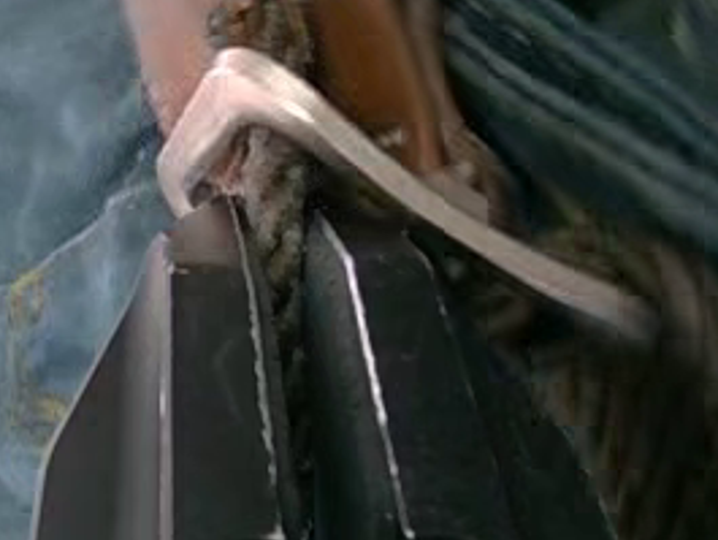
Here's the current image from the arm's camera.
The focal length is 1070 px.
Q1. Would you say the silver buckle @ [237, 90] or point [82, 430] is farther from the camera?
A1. silver buckle @ [237, 90]

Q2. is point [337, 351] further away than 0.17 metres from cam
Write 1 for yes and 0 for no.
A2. 0

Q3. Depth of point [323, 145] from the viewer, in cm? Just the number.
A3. 8.9

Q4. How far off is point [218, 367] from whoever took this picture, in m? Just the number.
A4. 0.070

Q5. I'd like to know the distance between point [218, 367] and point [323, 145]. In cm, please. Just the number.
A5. 2.6

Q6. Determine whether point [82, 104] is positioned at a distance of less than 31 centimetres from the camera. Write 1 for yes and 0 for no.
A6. 1

